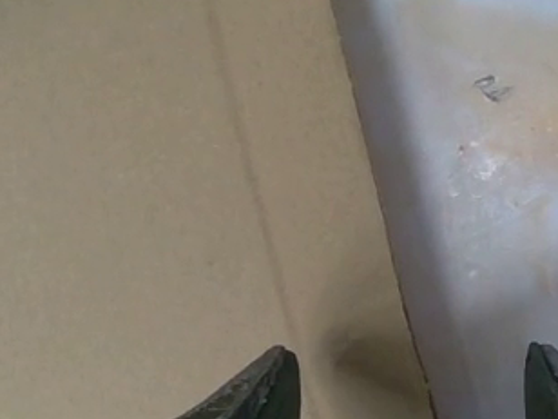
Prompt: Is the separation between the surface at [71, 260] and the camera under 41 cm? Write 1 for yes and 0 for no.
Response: 1

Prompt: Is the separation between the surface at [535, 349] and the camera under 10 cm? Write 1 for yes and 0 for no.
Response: 0

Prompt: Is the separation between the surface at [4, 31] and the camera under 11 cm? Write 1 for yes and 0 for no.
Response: 0

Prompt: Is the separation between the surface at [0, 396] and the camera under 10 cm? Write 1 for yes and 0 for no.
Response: 0

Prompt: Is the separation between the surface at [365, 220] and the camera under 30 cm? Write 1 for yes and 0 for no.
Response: 1

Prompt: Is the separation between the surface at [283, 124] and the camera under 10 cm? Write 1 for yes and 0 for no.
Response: 0

